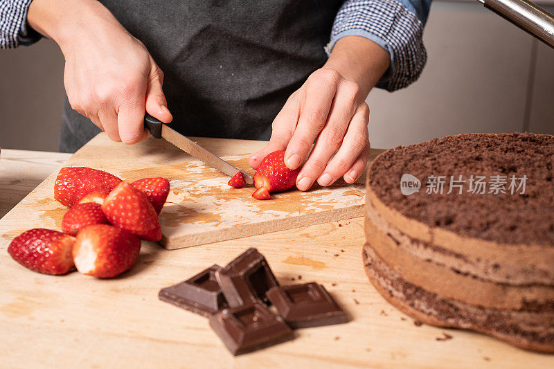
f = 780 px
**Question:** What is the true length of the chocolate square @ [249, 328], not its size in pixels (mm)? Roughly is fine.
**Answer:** about 49 mm

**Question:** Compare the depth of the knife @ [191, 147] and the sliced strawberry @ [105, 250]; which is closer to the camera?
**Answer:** the sliced strawberry

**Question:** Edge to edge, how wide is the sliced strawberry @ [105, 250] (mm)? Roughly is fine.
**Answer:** about 35 mm

